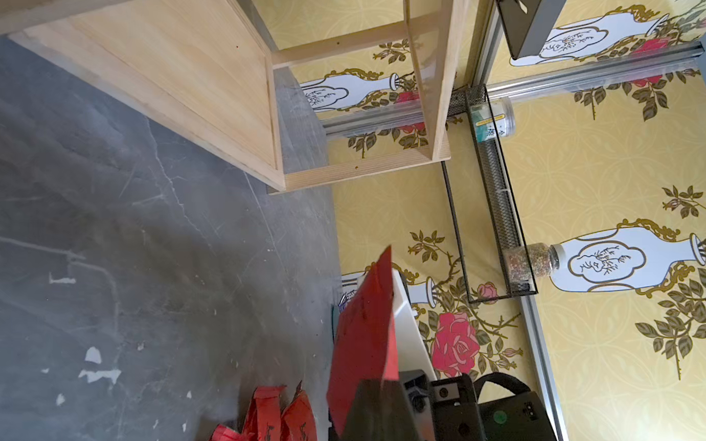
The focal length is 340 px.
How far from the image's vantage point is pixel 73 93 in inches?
7.57

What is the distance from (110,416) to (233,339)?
125 mm

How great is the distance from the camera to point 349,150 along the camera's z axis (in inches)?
35.83

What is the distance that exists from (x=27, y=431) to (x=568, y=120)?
1002mm

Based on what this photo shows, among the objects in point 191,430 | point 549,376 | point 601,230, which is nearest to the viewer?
point 191,430

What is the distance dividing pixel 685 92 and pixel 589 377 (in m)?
0.693

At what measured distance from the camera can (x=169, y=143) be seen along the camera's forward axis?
266 mm

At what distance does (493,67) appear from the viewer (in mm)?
775

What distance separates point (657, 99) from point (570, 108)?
0.676 feet

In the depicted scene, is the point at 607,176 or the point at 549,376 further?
the point at 607,176

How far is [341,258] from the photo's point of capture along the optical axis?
2.805ft

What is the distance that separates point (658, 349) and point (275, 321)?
0.797 meters

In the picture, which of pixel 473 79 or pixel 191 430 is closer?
pixel 191 430

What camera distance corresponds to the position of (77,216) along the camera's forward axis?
7.30 inches

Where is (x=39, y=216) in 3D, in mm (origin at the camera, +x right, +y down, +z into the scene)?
(-144, -2, 168)

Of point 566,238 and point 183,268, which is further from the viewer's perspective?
point 566,238

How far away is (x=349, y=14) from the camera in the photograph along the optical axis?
1.921 feet

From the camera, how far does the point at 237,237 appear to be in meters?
0.348

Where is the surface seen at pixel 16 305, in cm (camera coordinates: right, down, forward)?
(-14.0, 3.3, 15.4)

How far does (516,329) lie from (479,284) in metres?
0.117

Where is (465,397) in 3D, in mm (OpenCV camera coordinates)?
(75, 108, 225)

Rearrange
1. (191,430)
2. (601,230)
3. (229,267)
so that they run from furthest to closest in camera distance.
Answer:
(601,230)
(229,267)
(191,430)

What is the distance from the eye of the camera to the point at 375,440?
7.3 cm
